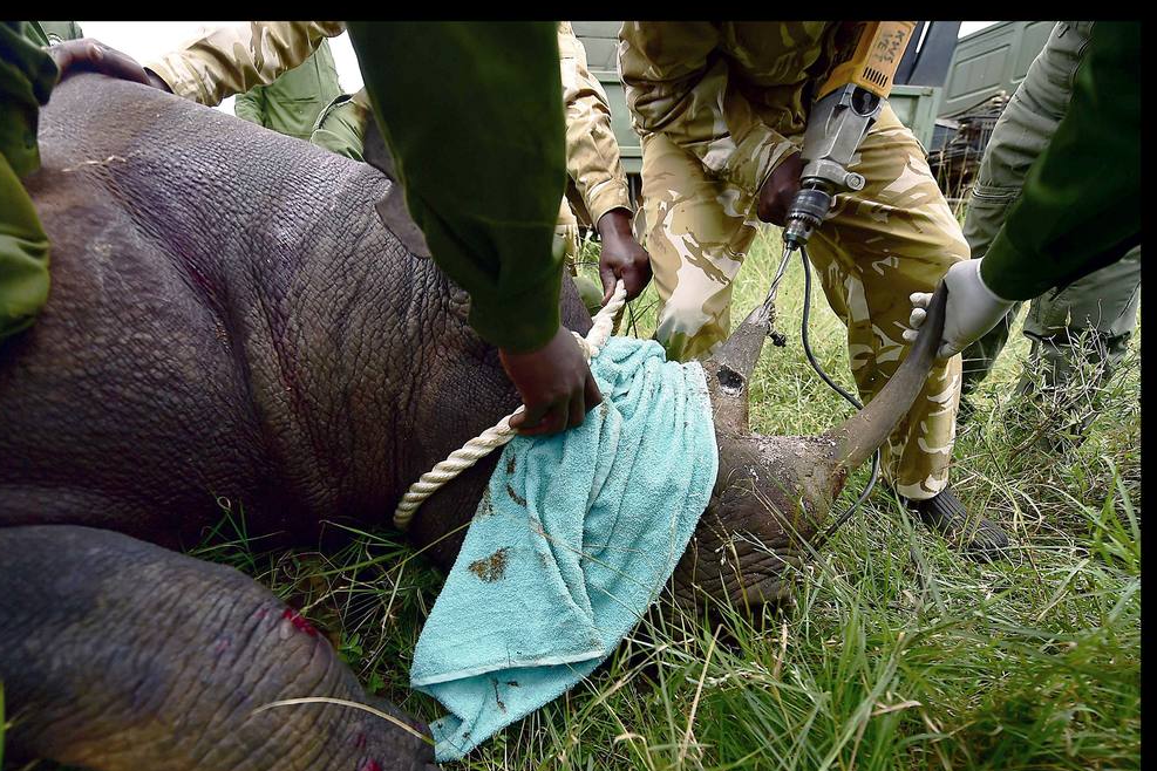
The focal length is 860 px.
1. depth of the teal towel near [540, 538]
1.162 meters
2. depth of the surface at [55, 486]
1.019 meters
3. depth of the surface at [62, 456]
1.012 meters
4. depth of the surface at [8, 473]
0.990 meters
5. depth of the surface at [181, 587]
0.964 meters
